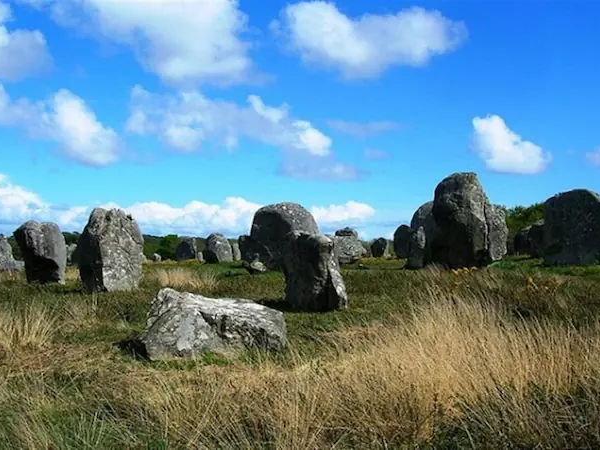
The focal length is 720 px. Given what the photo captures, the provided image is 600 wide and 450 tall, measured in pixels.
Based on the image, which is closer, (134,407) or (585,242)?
(134,407)

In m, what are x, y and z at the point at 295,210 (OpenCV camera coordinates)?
(-0.16, -0.51, 25.36)

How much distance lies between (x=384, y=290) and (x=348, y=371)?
29.0 ft

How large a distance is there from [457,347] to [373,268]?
19.4 meters

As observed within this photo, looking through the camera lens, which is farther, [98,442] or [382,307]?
[382,307]

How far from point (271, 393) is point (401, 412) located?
105 centimetres

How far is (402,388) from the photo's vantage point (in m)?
5.52

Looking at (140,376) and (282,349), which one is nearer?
(140,376)

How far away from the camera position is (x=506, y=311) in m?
9.68

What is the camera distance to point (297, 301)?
43.3ft

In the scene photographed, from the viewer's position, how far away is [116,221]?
16.9 meters

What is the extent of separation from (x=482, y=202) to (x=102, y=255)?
10782mm

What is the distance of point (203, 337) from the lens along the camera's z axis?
895 centimetres

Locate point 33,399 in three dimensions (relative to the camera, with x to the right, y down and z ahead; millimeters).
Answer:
(-2299, 1505, 6182)

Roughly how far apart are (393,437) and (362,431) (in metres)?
0.22

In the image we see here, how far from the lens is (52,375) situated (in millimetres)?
7486

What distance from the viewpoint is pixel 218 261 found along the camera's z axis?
37.0 meters

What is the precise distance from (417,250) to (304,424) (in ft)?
75.1

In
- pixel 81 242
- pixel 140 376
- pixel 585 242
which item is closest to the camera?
pixel 140 376

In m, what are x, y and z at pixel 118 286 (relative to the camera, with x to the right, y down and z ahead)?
(-4.14, 1.40, 16.36)

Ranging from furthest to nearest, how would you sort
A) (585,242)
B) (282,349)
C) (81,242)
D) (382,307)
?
1. (585,242)
2. (81,242)
3. (382,307)
4. (282,349)

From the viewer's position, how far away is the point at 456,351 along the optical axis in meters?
6.51

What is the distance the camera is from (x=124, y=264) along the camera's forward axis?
1668 cm
